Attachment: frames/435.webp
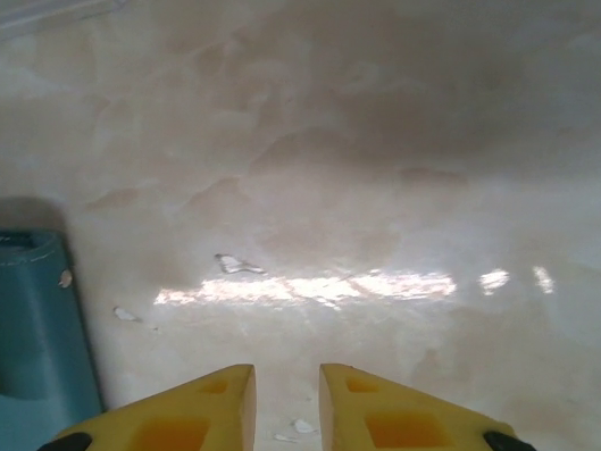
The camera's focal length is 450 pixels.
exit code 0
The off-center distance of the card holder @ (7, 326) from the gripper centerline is 3.9 inches left.
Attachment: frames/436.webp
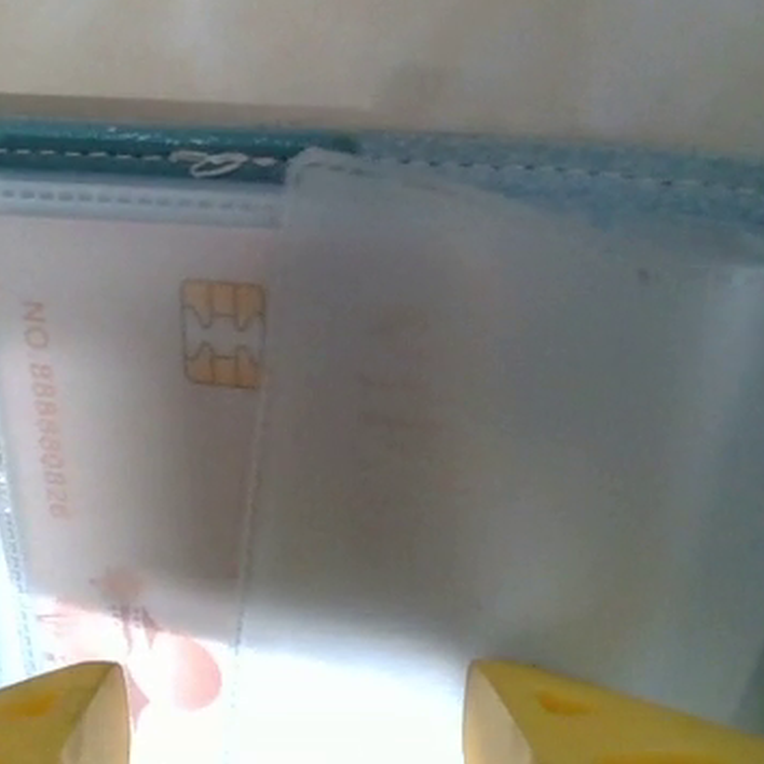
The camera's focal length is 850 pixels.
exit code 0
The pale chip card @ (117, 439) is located 1.4 inches from the end effector's fingertips.
